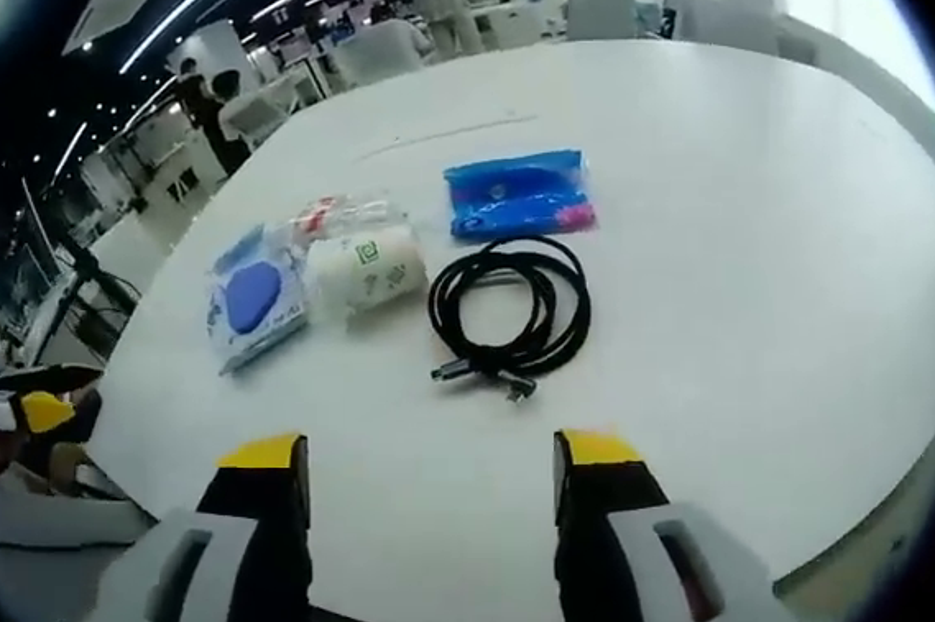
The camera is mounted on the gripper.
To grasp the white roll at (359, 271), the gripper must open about 5.8 centimeters.
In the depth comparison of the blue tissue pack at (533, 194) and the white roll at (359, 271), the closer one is the white roll.
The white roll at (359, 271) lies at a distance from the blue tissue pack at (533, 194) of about 17.0 centimeters.
